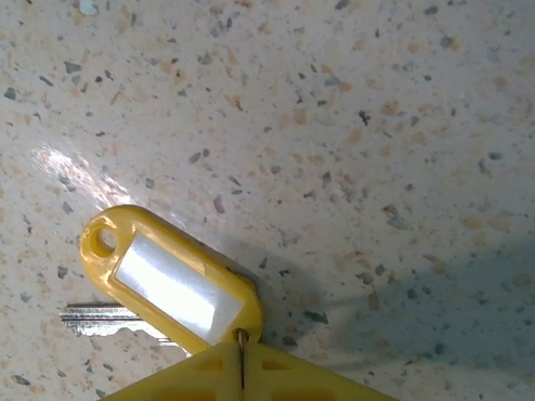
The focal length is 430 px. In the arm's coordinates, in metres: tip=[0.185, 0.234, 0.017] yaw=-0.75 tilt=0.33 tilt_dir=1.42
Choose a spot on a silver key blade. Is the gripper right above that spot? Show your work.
Silver key blade: pixel (102, 319)
Spot straight below the gripper: (250, 345)
Error right in the image ≈ -0.039 m
Error up in the image ≈ 0.003 m
Image right, in the arm's axes = (cos(yaw), sin(yaw)) = (cos(-0.75), sin(-0.75)) = (0.732, -0.682)
Image up, in the arm's axes = (-sin(yaw), cos(yaw)) = (0.682, 0.732)
Move = error right × image right + error up × image up = -0.039 × (0.732, -0.682) + 0.003 × (0.682, 0.732) = (-0.027, 0.029) m
Goal = tip + move = (0.185, 0.234) + (-0.027, 0.029) = (0.158, 0.263) m
Distance to move = √((-0.027)² + 0.029²) = 0.040 m
Lined up (within 0.02 m)? 0.040 ≥ 0.02, so no
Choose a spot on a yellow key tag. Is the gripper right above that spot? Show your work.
Yellow key tag: pixel (173, 280)
Spot straight below the gripper: (250, 345)
Error right in the image ≈ -0.018 m
Error up in the image ≈ 0.016 m
Image right, in the arm's axes = (cos(yaw), sin(yaw)) = (cos(-0.75), sin(-0.75)) = (0.732, -0.682)
Image up, in the arm's axes = (-sin(yaw), cos(yaw)) = (0.682, 0.732)
Move = error right × image right + error up × image up = -0.018 × (0.732, -0.682) + 0.016 × (0.682, 0.732) = (-0.002, 0.024) m
Goal = tip + move = (0.185, 0.234) + (-0.002, 0.024) = (0.183, 0.258) m
Distance to move = √((-0.002)² + 0.024²) = 0.024 m
Lined up (within 0.02 m)? 0.024 ≥ 0.02, so no
